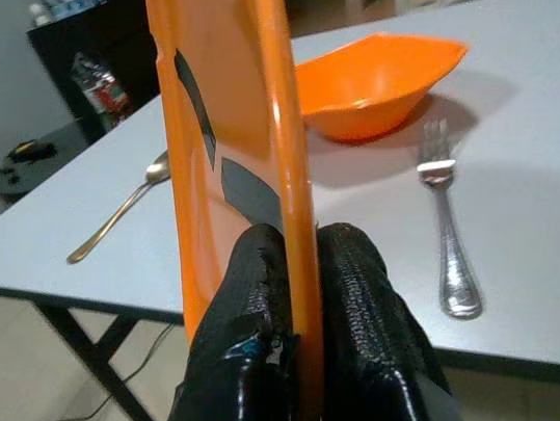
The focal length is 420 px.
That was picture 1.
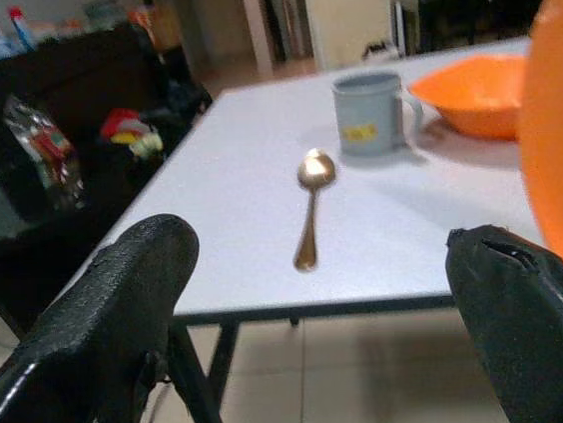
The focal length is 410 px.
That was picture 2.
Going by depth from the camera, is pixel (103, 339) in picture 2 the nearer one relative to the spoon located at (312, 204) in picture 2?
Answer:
Yes.
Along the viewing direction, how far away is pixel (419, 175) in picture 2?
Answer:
Approx. 0.412 m.
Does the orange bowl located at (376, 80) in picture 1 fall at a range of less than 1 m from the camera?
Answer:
Yes.
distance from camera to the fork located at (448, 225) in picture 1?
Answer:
Approx. 0.281 m.
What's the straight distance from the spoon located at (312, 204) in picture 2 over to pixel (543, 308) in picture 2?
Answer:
Approx. 0.337 m.
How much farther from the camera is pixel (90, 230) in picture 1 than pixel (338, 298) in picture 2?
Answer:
0.126 m.
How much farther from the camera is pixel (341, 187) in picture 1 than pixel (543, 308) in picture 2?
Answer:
0.288 m.
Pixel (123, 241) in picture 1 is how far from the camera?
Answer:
Approx. 0.375 m.
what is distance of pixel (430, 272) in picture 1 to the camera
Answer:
Approx. 0.252 m.
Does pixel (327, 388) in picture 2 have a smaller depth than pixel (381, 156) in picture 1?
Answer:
No.
